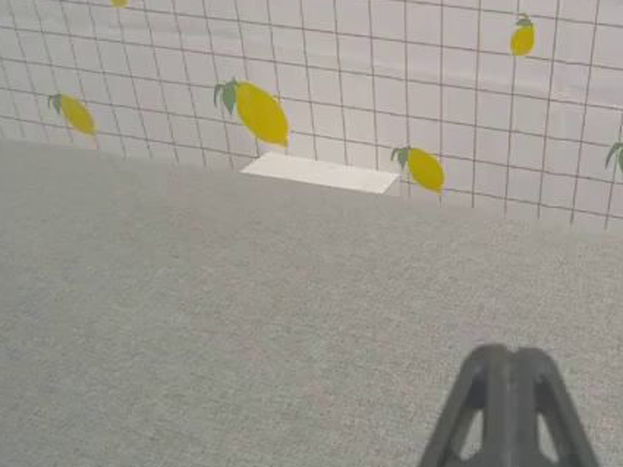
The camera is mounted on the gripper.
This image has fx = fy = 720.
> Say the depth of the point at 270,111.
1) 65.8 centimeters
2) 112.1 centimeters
2
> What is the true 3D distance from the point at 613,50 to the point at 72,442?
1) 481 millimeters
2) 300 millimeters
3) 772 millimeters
3
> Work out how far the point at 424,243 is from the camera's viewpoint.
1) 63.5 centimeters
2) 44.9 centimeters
2
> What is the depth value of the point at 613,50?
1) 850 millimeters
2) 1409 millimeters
1
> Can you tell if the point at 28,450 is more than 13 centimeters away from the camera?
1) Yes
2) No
1
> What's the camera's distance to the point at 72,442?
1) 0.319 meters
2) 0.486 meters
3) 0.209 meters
1
